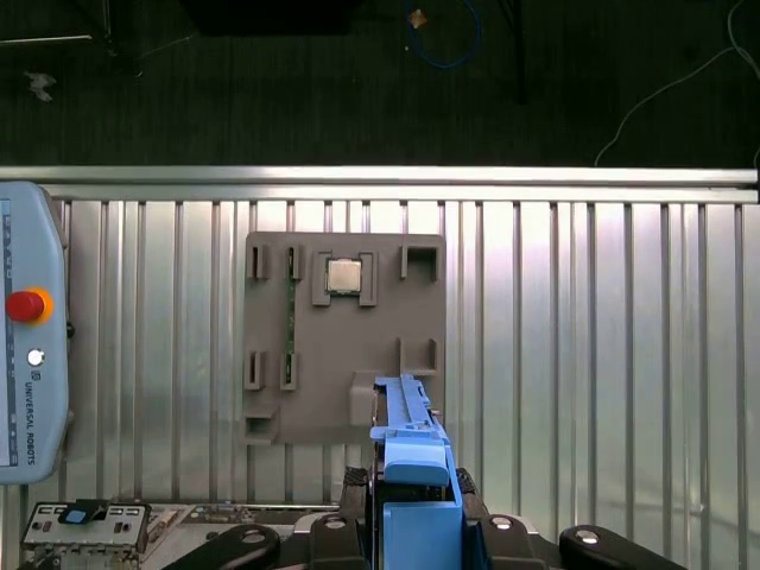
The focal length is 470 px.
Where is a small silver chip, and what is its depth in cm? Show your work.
Location: (344, 272)
Endpoints: (343, 259), (343, 293)
Span in the image = 293 - 259 = 34 px
Real span ≈ 3.4 cm
Distance from the camera = focal length * real span / span in the image = 470 * 3.4 / 34 = 47.0 cm
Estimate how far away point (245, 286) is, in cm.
48.4
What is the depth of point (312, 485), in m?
0.485
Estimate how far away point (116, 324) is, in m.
0.490
